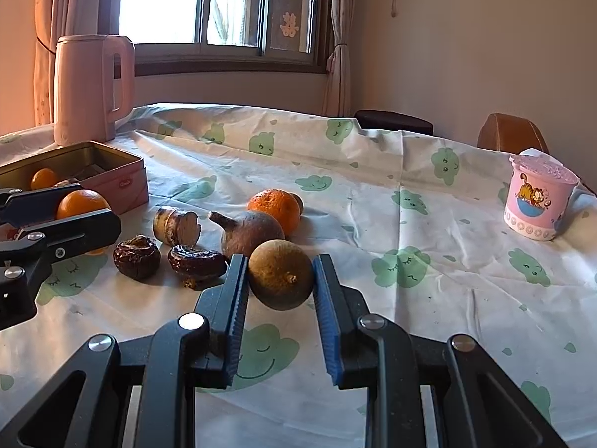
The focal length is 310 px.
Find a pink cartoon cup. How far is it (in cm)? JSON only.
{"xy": [538, 202], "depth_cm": 26.0}
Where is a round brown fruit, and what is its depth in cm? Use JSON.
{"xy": [282, 274], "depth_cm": 10.5}
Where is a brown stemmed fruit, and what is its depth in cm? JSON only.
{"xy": [250, 231], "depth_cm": 20.1}
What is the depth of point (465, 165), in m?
0.392
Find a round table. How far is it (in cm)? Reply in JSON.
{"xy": [449, 289], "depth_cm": 20.3}
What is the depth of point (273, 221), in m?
0.212
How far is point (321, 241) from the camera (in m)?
0.264
